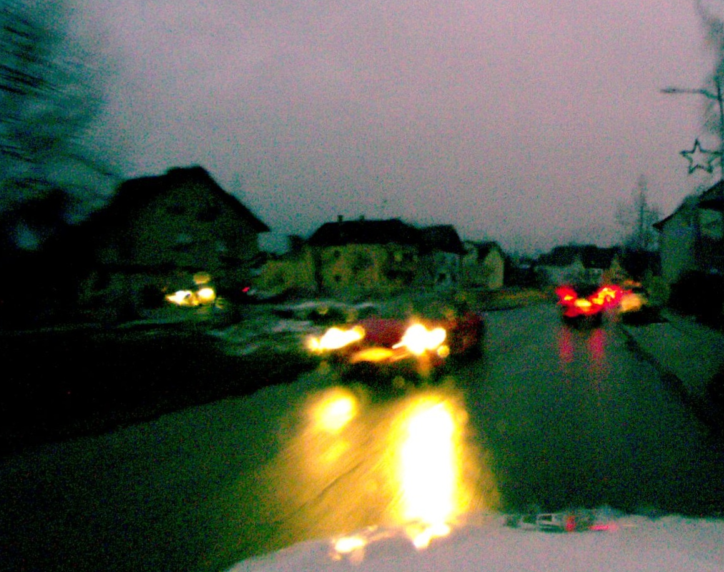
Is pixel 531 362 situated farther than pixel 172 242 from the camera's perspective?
No

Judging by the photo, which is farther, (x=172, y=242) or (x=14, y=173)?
(x=172, y=242)

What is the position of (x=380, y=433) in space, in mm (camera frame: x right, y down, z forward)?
(251, 1539, 6630)

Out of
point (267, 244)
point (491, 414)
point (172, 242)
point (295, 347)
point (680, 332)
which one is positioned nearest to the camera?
point (491, 414)

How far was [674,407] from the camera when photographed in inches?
267

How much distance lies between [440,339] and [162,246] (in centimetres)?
4762

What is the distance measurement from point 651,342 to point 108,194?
12010 mm

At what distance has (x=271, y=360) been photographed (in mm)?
12757

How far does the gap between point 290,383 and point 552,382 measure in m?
4.17

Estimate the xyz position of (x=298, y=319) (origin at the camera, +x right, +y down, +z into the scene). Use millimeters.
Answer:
(-1928, 1159, 22870)

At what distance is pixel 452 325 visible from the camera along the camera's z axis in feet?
36.4

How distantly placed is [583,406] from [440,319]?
14.2ft

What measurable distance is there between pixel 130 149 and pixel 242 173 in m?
6.01

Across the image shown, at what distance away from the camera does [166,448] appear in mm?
6647

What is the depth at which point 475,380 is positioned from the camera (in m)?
9.53

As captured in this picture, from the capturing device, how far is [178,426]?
7.79m

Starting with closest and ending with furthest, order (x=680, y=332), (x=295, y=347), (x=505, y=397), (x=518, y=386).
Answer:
1. (x=505, y=397)
2. (x=518, y=386)
3. (x=295, y=347)
4. (x=680, y=332)

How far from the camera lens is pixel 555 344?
14.4 meters

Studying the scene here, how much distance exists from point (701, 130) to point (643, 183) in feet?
63.6

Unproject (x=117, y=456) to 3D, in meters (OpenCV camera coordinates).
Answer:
(-2.14, 1.57, 6.60)

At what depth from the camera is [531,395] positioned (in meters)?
8.01

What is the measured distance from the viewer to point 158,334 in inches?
690

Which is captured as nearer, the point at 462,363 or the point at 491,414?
the point at 491,414
